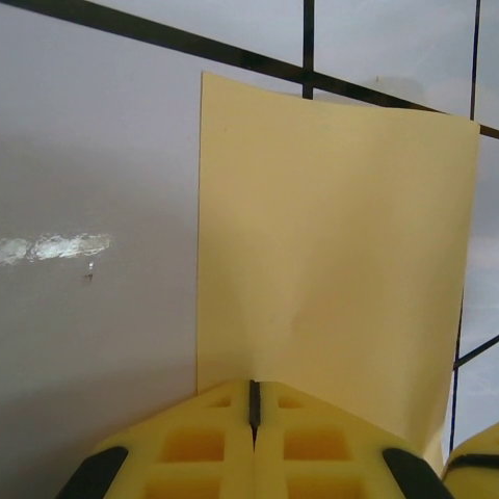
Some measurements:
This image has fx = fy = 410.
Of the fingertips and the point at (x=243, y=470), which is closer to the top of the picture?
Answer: the fingertips
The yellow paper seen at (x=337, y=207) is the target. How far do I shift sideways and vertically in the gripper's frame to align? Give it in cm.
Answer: right: 2; up: 3
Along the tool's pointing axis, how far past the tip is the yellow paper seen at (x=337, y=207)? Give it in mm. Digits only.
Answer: 35
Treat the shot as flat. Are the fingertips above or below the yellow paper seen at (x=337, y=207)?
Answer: below
